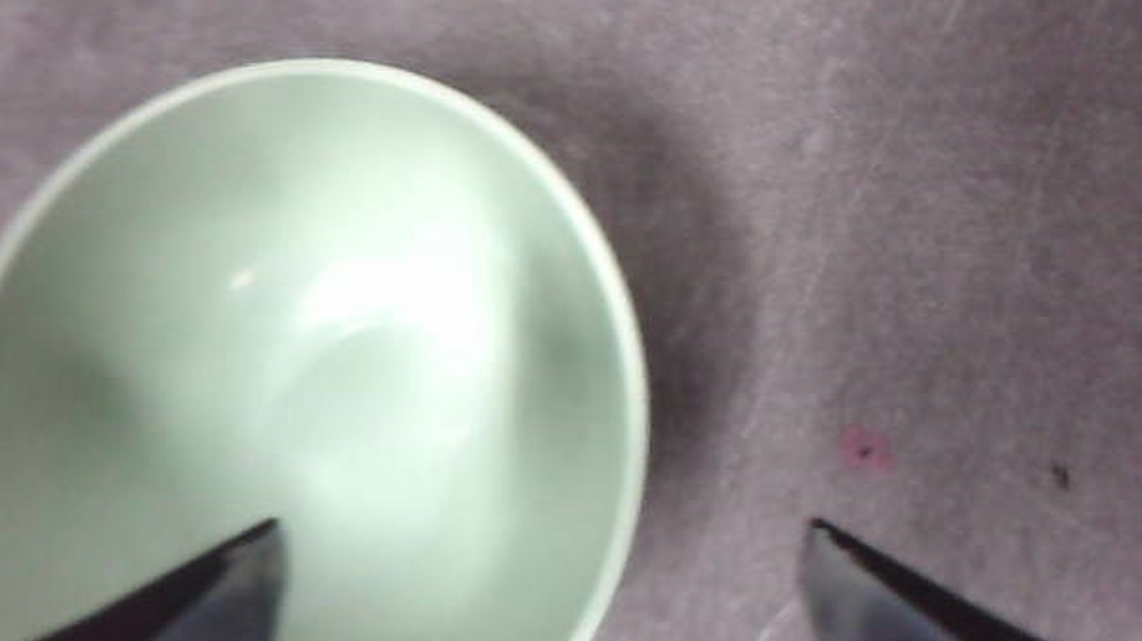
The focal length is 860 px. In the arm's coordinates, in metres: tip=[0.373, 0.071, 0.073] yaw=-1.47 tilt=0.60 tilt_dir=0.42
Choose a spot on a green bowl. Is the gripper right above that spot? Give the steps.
Green bowl: pixel (309, 296)
Where the gripper would land: (567, 541)
Offset right in the picture ≈ -0.069 m
Offset up in the picture ≈ 0.056 m
Picture right, in the arm's axes = (cos(yaw), sin(yaw)) = (cos(-1.47), sin(-1.47)) = (0.101, -0.995)
Picture up, in the arm's axes = (-sin(yaw), cos(yaw)) = (0.995, 0.101)
Move = offset right · picture right + offset up · picture up = -0.069 · (0.101, -0.995) + 0.056 · (0.995, 0.101) = (0.049, 0.074) m
Target = tip + move = (0.373, 0.071) + (0.049, 0.074) = (0.422, 0.145) m
Length of the move = √(0.049² + 0.074²) = 0.089 m
Lined up (within 0.02 m)? 0.089 ≥ 0.02, so no
